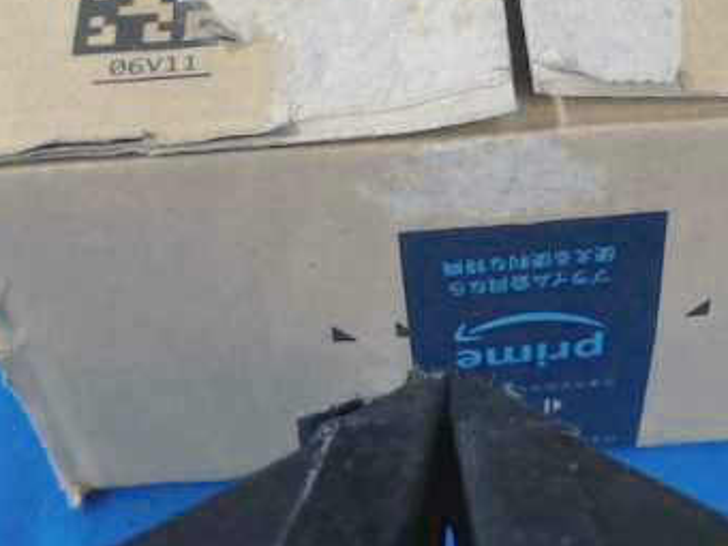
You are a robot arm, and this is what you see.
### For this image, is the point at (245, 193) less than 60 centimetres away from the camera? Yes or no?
yes

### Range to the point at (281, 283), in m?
Estimated at 0.263 metres.

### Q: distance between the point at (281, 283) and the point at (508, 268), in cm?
About 4.3 centimetres.

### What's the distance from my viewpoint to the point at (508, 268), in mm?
262 millimetres or so.

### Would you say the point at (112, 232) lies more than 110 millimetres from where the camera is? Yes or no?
yes

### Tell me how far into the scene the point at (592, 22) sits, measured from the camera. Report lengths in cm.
Approximately 24.7 centimetres.

